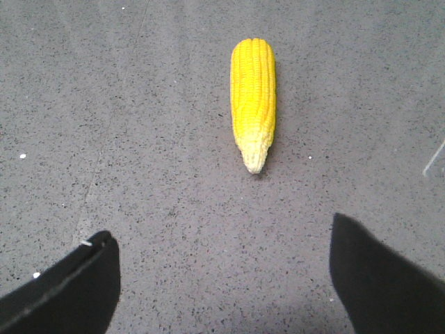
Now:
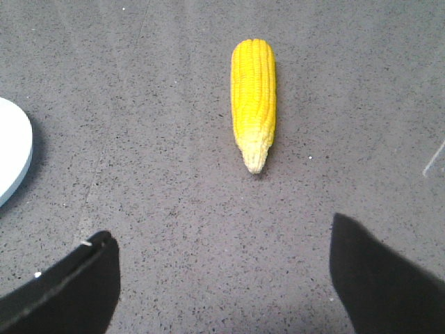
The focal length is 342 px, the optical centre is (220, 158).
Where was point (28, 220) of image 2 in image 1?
[27, 220]
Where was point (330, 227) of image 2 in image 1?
[330, 228]
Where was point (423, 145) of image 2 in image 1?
[423, 145]
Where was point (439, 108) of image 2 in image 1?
[440, 107]
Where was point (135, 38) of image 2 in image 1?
[134, 37]
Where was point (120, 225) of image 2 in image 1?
[119, 225]
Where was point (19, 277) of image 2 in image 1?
[18, 277]
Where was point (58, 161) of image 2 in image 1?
[57, 160]
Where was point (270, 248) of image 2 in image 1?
[270, 249]
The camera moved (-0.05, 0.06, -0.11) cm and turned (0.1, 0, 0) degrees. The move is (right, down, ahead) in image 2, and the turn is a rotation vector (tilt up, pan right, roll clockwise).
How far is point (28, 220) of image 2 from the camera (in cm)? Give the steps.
In image 1: (27, 220)
Lens distortion: small
With the camera's turn undone = (27, 220) rotated by (-0.1, 0, 0) degrees = (27, 221)
Shift in x = 27 - 28 = -1 px, too small to triangulate
Depth by eye ≈ 31.5 cm
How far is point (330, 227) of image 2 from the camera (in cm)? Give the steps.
In image 1: (330, 228)
Lens distortion: small
With the camera's turn undone = (330, 228) rotated by (-0.1, 0, 0) degrees = (330, 229)
Shift in y = 229 - 227 = 2 px, too small to triangulate
Depth by eye ≈ 30.8 cm
